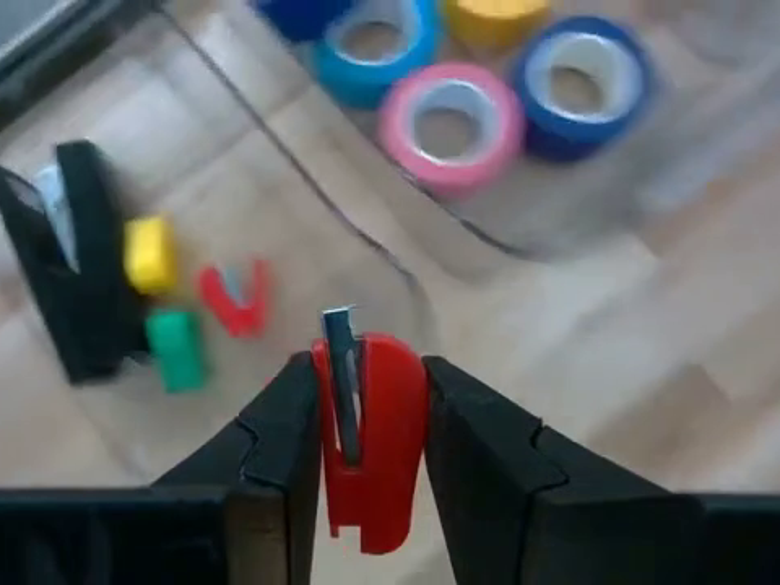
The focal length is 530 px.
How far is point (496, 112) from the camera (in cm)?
24.2
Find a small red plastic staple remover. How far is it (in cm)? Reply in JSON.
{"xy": [369, 368], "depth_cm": 9.3}
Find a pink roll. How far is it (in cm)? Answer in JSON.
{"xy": [452, 86], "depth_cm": 24.7}
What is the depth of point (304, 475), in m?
0.077
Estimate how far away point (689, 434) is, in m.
0.242
